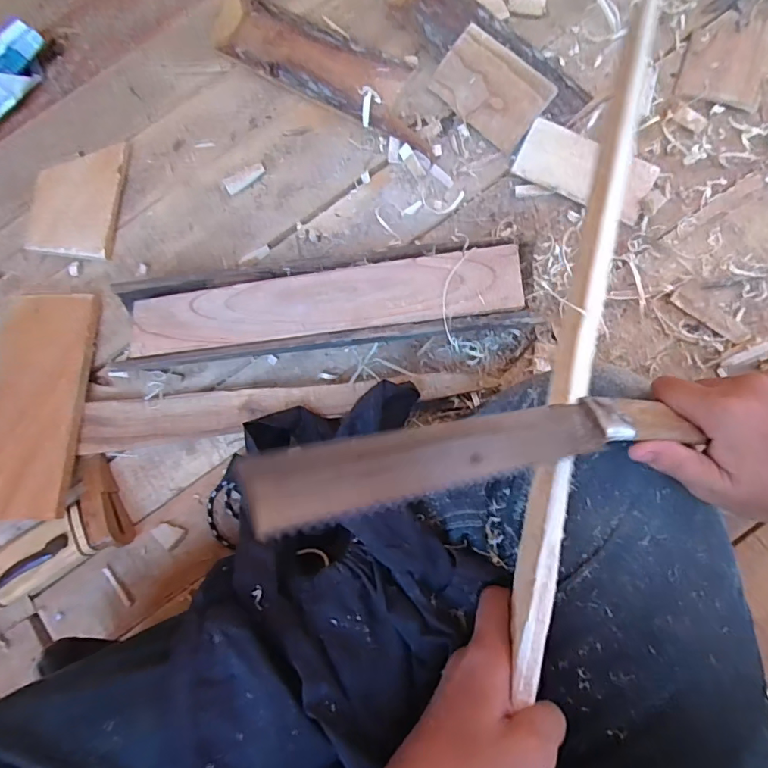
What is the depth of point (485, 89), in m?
0.517
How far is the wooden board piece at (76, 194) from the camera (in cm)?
55.5
